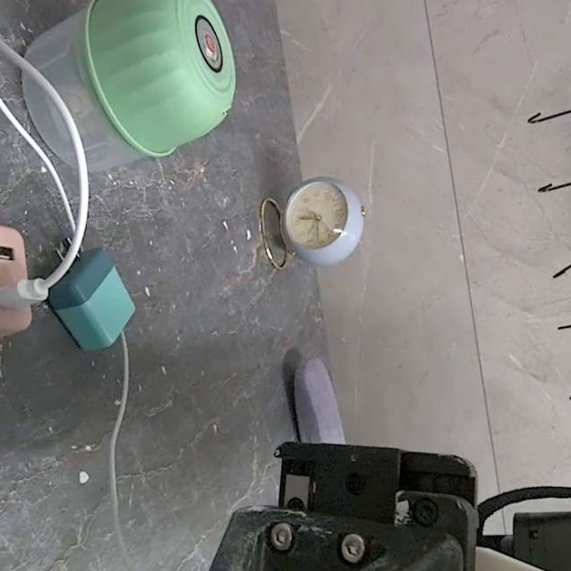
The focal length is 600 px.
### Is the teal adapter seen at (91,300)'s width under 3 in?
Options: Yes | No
Yes

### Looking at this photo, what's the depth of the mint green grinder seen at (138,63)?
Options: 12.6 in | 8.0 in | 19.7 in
12.6 in

